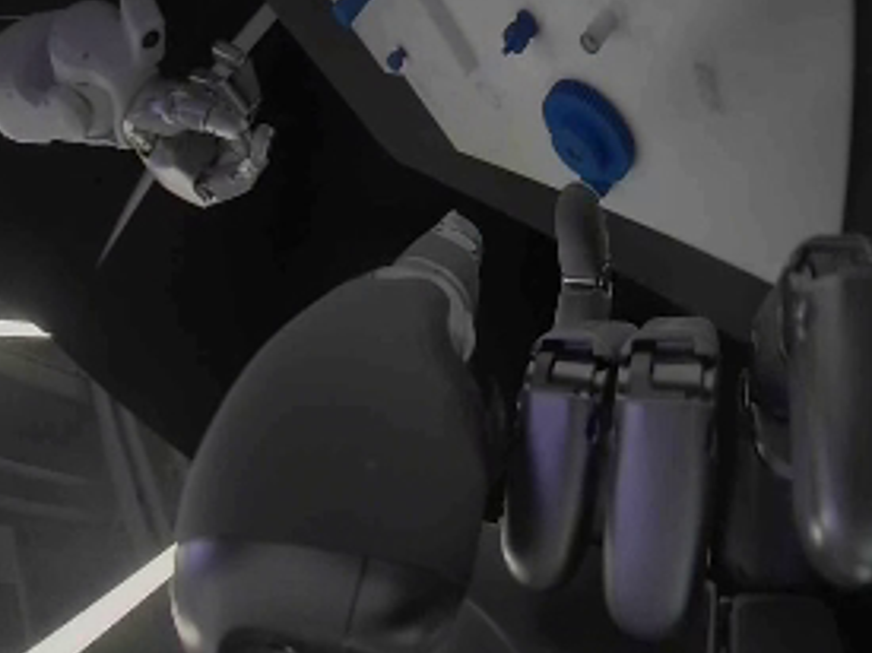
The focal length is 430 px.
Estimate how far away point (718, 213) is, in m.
0.203
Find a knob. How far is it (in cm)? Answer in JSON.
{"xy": [585, 131], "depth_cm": 21.5}
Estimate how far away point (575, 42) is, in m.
0.192
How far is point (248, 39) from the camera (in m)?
1.163
